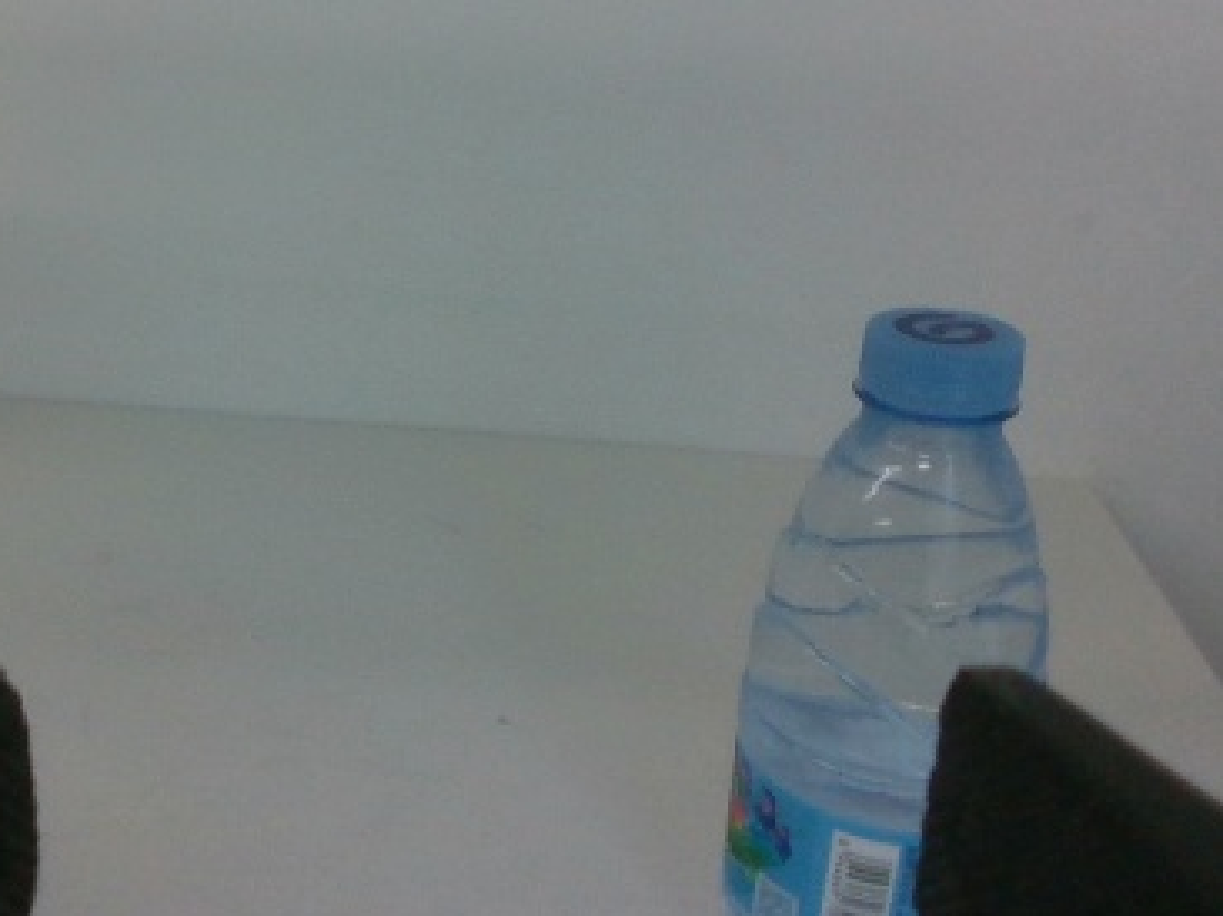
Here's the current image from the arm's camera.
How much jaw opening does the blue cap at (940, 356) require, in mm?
30 mm.
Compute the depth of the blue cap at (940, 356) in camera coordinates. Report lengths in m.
0.304 m.
